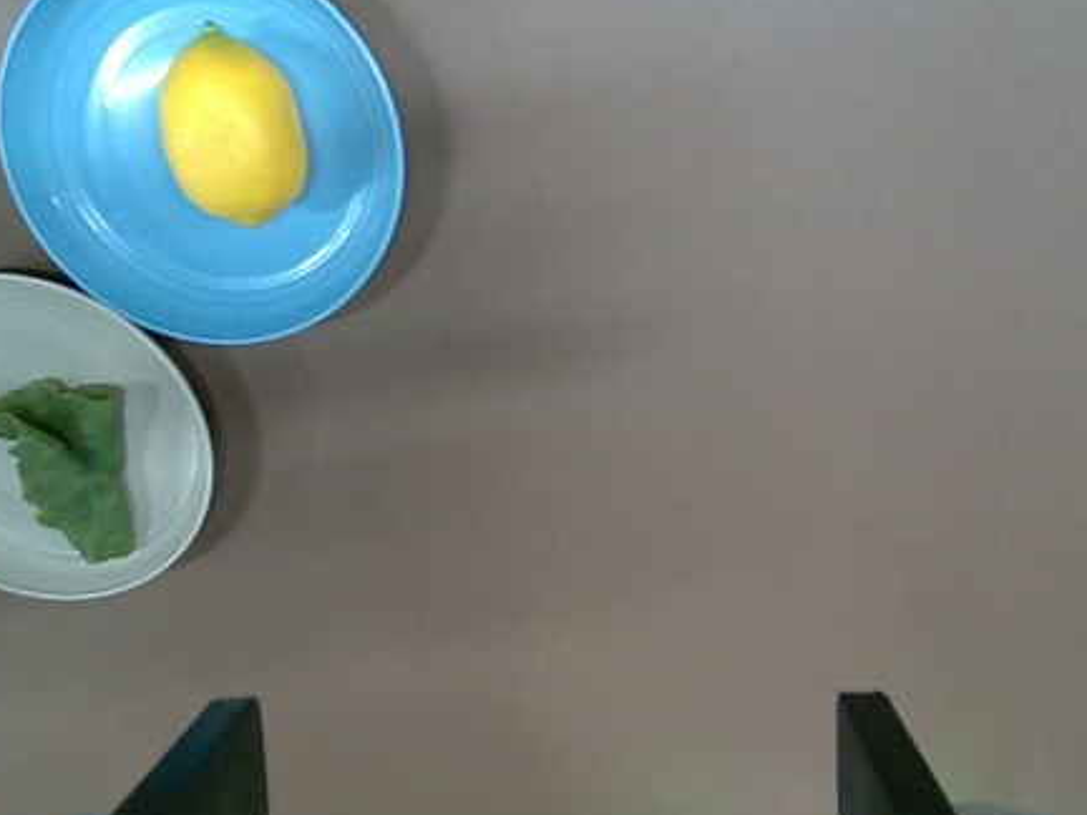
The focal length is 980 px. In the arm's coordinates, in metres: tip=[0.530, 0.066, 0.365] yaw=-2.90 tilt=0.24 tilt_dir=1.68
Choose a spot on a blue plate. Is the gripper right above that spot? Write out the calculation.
Blue plate: pixel (94, 46)
Spot straight below the gripper: (610, 219)
Error right in the image ≈ -0.252 m
Error up in the image ≈ 0.090 m
Image right, in the arm's axes = (cos(yaw), sin(yaw)) = (cos(-2.90), sin(-2.90)) = (-0.971, -0.239)
Image up, in the arm's axes = (-sin(yaw), cos(yaw)) = (0.239, -0.971)
Move = error right * image right + error up * image up = -0.252 * (-0.971, -0.239) + 0.090 * (0.239, -0.971) = (0.266, -0.027) m
New position = tip + move = (0.530, 0.066) + (0.266, -0.027) = (0.796, 0.039) m
Distance to move = sqrt(0.266^2 + (-0.027)^2) = 0.267 m
Lined up (within 0.02 m)? 0.267 >= 0.02, so no
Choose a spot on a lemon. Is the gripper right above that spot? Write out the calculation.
Lemon: pixel (227, 109)
Spot straight below the gripper: (610, 219)
Error right in the image ≈ -0.167 m
Error up in the image ≈ 0.065 m
Image right, in the arm's axes = (cos(yaw), sin(yaw)) = (cos(-2.90), sin(-2.90)) = (-0.971, -0.239)
Image up, in the arm's axes = (-sin(yaw), cos(yaw)) = (0.239, -0.971)
Move = error right * image right + error up * image up = -0.167 * (-0.971, -0.239) + 0.065 * (0.239, -0.971) = (0.178, -0.023) m
New position = tip + move = (0.530, 0.066) + (0.178, -0.023) = (0.708, 0.043) m
Distance to move = sqrt(0.178^2 + (-0.023)^2) = 0.179 m
Lined up (within 0.02 m)? 0.179 >= 0.02, so no
